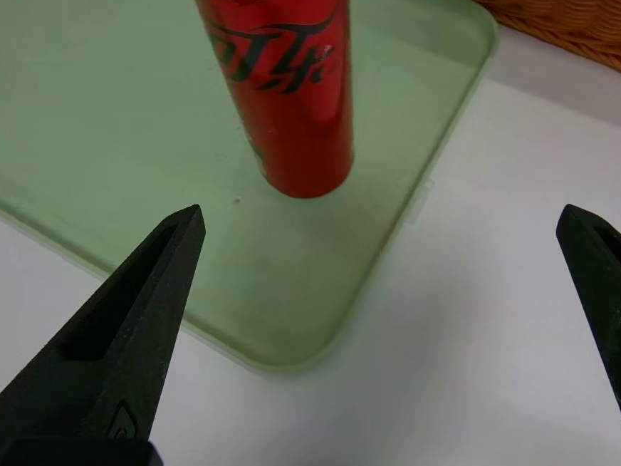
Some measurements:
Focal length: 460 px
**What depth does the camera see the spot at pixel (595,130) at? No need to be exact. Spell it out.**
two hundred sixty-eight millimetres

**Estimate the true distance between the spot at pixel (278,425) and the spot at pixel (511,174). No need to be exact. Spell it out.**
one hundred eighty-nine millimetres

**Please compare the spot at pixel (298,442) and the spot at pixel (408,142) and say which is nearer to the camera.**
the spot at pixel (298,442)

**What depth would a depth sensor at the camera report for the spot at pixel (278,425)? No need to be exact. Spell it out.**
two hundred twenty-seven millimetres

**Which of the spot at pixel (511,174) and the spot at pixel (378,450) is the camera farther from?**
the spot at pixel (511,174)

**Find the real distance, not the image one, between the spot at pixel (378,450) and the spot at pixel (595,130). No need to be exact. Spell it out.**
two hundred twenty-three millimetres

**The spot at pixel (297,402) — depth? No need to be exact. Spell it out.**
two hundred twenty-nine millimetres

